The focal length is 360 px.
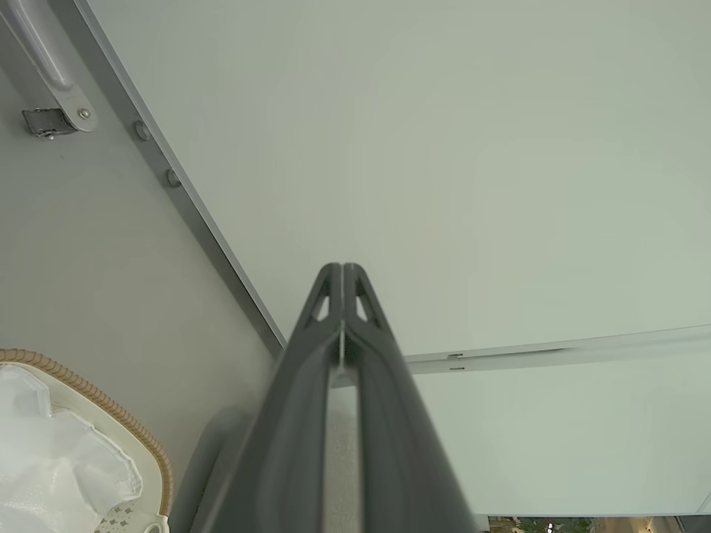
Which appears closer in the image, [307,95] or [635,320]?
[307,95]

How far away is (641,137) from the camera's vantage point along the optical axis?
51.2cm

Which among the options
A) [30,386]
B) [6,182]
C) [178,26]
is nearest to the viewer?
[30,386]

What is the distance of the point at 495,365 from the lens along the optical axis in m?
0.859

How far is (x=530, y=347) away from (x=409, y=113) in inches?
22.71

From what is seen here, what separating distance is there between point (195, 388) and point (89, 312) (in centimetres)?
26.3

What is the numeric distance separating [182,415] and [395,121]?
0.624m

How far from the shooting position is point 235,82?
1.728 ft

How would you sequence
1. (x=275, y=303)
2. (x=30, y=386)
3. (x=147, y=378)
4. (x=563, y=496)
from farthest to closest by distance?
(x=563, y=496) > (x=275, y=303) > (x=147, y=378) > (x=30, y=386)

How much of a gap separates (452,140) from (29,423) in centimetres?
63.0

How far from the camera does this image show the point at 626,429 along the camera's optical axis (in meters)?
0.935

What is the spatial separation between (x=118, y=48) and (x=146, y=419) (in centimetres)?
58.8

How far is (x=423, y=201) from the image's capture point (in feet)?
2.042

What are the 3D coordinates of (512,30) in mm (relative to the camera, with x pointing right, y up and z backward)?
(202, 302, -455)

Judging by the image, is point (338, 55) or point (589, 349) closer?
point (338, 55)

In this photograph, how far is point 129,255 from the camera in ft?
1.893

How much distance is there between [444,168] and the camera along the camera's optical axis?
58.2 centimetres

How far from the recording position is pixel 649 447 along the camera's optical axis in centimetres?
96.9

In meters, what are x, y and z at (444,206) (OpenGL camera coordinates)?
(0.153, 0.103, -0.624)

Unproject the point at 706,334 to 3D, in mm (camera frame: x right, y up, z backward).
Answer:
(690, -133, -721)

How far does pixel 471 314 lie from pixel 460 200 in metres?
0.272

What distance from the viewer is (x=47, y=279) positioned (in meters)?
0.444

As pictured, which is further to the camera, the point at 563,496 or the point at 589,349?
the point at 563,496
